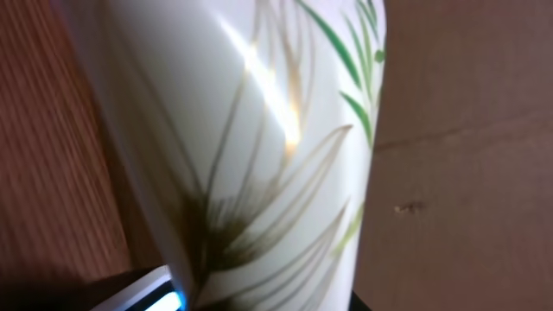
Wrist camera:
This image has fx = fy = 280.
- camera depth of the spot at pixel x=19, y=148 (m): 0.180
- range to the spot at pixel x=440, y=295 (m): 0.194
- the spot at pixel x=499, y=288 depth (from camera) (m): 0.187
